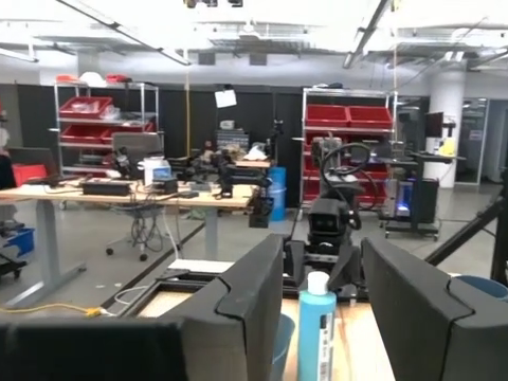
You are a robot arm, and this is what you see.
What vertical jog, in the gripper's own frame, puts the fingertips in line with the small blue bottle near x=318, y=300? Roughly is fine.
23cm down

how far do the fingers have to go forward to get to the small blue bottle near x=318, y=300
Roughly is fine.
28cm

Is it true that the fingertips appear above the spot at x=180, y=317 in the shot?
yes

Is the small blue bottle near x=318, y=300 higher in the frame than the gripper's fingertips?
no

